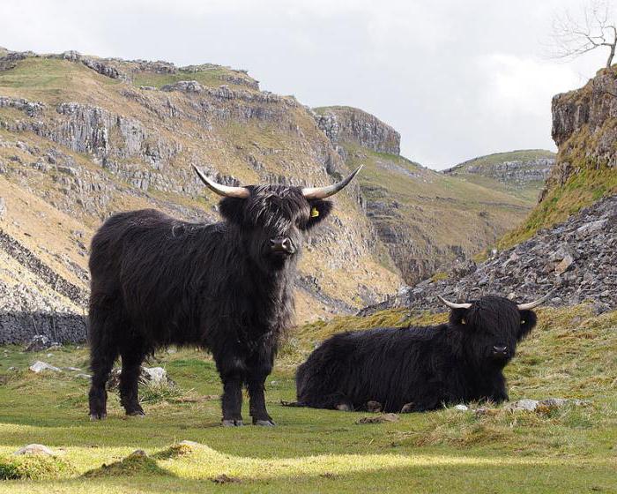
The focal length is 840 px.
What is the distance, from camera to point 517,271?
22891 millimetres

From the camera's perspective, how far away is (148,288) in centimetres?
1130

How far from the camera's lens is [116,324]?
1202cm

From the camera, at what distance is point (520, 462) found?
7.29 meters

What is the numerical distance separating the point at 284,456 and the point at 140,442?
1691mm

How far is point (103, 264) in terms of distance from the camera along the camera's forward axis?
1239 cm

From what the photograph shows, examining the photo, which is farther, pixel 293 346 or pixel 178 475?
pixel 293 346

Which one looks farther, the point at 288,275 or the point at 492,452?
the point at 288,275

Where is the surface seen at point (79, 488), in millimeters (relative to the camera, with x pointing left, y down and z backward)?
(1535, 1618, -5660)

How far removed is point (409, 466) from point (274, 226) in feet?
12.5

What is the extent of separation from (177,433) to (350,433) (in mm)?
1942

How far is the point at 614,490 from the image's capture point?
19.9ft

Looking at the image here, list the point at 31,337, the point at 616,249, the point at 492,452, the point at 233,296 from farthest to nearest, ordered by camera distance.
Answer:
the point at 31,337 → the point at 616,249 → the point at 233,296 → the point at 492,452

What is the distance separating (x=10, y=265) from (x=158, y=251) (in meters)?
38.1

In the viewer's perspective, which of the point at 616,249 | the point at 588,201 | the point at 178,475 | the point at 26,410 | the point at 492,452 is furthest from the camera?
the point at 588,201

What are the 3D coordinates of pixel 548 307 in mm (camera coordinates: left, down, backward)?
(-5638, 1417, -19797)

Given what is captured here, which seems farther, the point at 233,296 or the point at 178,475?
the point at 233,296

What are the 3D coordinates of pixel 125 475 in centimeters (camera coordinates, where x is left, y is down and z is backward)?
(137, 171, -634)

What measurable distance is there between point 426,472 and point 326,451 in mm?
1501

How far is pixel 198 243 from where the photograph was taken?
36.6ft

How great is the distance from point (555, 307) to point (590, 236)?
4.03 m

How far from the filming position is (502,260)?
2498 cm

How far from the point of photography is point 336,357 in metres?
13.7
